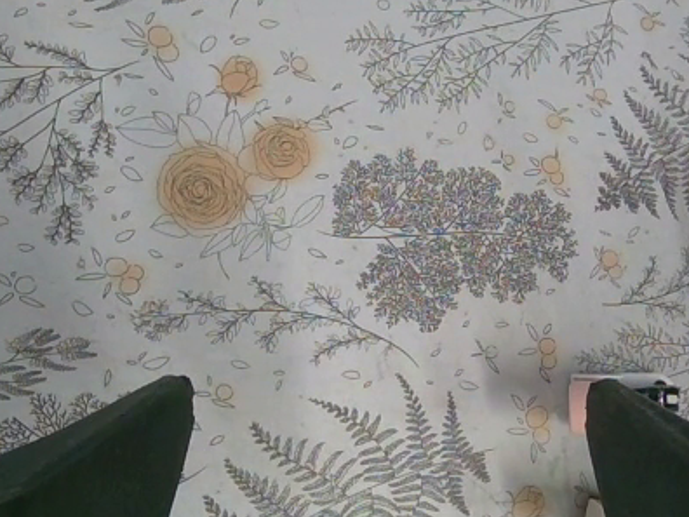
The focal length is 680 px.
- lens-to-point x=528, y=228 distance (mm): 348
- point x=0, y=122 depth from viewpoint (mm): 304
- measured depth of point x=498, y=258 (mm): 342
